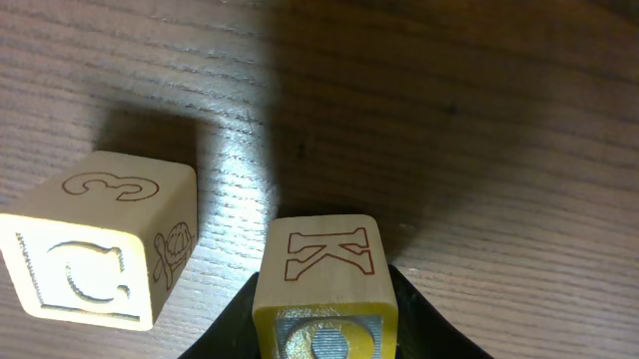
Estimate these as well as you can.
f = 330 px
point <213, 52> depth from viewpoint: 7.5 centimetres.
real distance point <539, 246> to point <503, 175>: 2.9 centimetres.
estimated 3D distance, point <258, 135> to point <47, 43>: 5.3 centimetres.
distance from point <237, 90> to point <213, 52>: 1.0 centimetres.
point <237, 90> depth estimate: 7.9 centimetres.
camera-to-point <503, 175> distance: 8.6 centimetres.
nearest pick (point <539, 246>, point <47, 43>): Point <47, 43>.
